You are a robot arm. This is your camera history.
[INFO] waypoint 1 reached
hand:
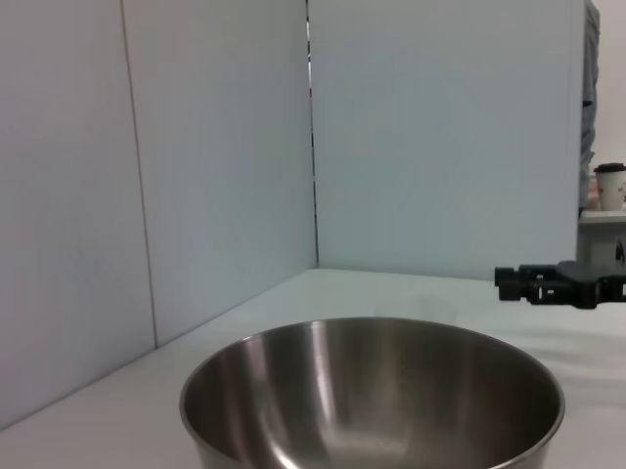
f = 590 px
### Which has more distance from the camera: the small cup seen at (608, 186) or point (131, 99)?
the small cup seen at (608, 186)

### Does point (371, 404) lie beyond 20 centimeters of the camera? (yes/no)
yes

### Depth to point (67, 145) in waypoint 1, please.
The camera is 54.1 centimeters from point (67, 145) in waypoint 1.

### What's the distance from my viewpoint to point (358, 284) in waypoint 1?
Maybe 88.0 centimeters.

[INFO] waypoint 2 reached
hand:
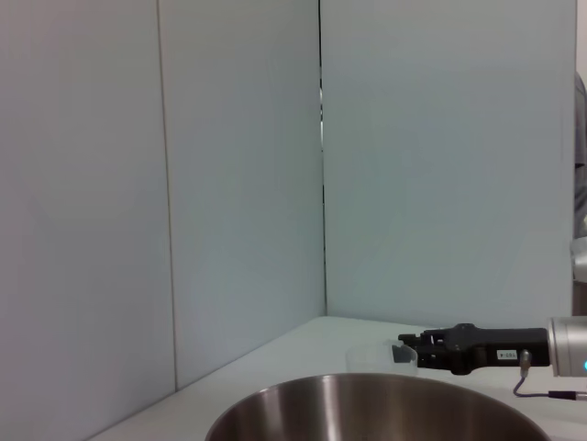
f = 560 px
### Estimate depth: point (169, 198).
65.0 centimeters from the camera.

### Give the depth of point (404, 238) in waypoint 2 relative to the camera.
That's 92.4 centimeters.

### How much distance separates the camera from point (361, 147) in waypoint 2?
It's roughly 94.5 centimeters from the lens.

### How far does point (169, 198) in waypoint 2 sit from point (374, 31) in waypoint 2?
I'd say 47.5 centimeters.

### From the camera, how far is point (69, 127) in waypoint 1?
54.2 centimeters or so.

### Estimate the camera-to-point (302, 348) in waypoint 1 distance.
Roughly 44.5 centimeters from the viewpoint.

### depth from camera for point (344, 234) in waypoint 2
It's roughly 97.9 centimeters from the lens.

